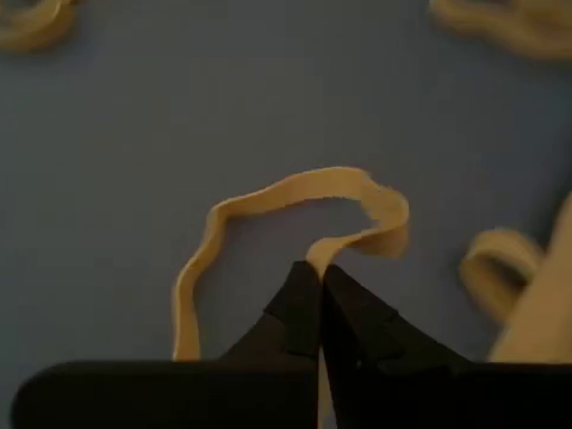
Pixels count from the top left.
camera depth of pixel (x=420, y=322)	17.9cm
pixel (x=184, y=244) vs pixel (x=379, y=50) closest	pixel (x=184, y=244)
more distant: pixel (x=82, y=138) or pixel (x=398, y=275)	pixel (x=82, y=138)
